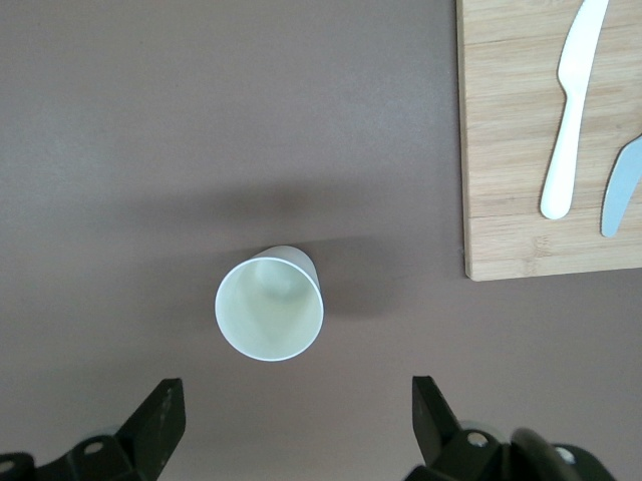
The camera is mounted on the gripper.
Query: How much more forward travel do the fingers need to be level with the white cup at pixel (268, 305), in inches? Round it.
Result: 7
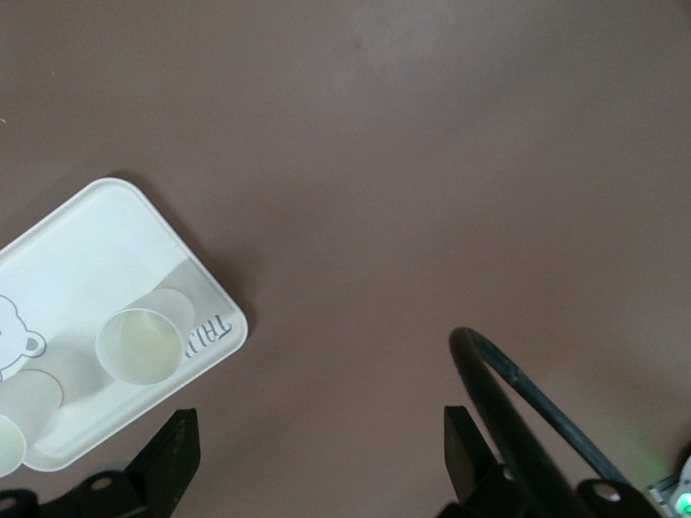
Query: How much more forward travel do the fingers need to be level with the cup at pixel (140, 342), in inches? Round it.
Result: 10
